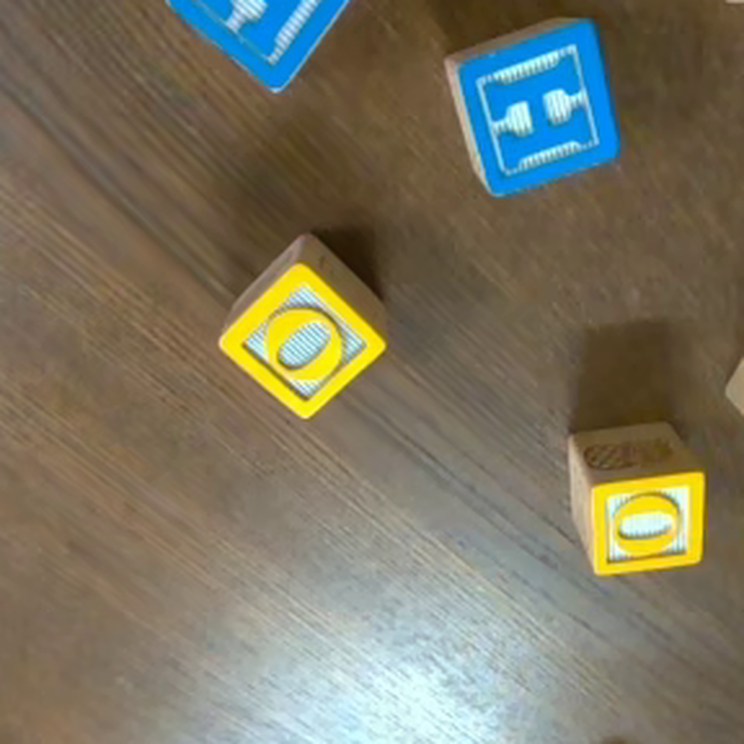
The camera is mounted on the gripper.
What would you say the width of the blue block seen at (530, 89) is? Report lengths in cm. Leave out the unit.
3.1
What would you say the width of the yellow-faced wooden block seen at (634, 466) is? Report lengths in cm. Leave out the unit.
3.4
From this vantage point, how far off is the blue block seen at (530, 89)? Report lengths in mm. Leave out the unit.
181
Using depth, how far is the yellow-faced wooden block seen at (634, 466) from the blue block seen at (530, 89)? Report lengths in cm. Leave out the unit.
10.4
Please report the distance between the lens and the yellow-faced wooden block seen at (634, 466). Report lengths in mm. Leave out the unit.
229
